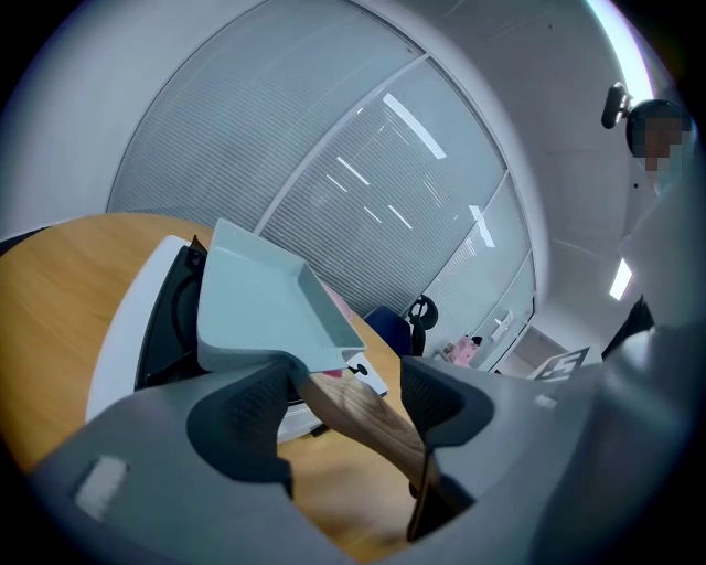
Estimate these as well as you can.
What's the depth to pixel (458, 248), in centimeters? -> 107.9 centimeters
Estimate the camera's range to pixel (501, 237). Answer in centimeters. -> 117.1 centimeters
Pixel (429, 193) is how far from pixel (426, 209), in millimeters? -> 97 millimeters
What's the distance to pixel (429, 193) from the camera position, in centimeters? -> 88.0 centimeters
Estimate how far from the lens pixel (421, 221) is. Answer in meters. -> 0.935 meters
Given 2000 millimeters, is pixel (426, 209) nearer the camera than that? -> yes
